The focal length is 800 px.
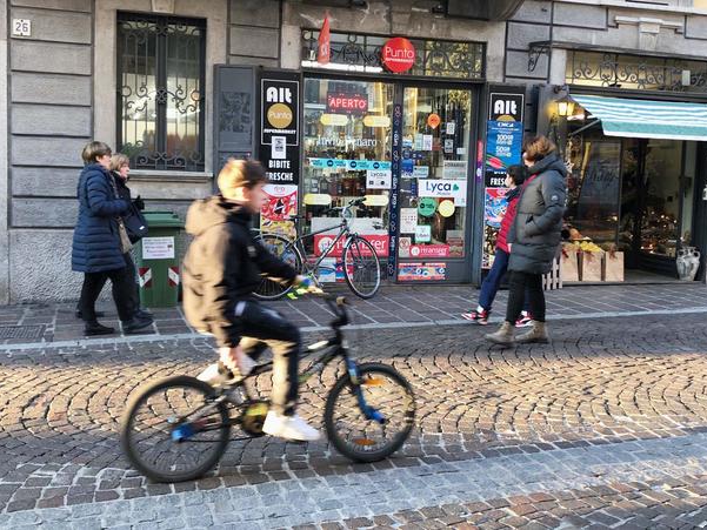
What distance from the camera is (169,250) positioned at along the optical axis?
9.11 meters

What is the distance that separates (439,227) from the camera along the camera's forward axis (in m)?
11.3

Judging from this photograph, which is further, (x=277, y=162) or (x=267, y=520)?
(x=277, y=162)

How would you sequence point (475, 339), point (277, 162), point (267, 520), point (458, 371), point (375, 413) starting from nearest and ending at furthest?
1. point (267, 520)
2. point (375, 413)
3. point (458, 371)
4. point (475, 339)
5. point (277, 162)

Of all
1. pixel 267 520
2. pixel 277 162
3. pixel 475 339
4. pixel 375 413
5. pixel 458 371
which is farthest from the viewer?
pixel 277 162

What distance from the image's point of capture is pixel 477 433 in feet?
16.9

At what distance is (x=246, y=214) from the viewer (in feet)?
13.6

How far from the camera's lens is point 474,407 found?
5.69 m

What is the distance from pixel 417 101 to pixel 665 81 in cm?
407

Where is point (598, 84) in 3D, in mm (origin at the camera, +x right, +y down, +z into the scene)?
(3618, -2678, 11804)

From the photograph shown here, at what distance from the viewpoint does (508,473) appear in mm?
4498

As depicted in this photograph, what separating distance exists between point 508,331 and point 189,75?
5.21m

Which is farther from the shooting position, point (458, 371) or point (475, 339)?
point (475, 339)

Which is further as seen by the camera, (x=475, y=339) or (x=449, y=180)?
(x=449, y=180)

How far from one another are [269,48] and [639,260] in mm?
7336

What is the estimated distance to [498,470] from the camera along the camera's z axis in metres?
4.53

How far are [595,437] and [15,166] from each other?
23.6ft

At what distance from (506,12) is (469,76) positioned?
3.19ft

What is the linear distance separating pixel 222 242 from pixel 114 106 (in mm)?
6307

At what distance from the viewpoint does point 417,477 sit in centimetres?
439

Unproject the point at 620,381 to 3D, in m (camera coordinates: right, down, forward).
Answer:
(2.18, 0.95, 6.51)

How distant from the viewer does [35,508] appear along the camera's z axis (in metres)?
3.92

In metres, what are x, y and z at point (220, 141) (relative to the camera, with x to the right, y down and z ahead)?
(-1.64, -1.52, 9.86)
